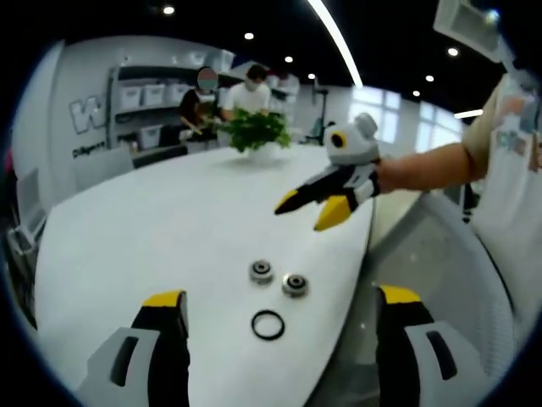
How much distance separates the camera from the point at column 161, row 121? Maybe 204.3 cm.
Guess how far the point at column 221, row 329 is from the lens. 19.7 cm, roughly.
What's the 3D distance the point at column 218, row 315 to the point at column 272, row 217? Just about 29.4 cm.
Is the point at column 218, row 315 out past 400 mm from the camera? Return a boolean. False
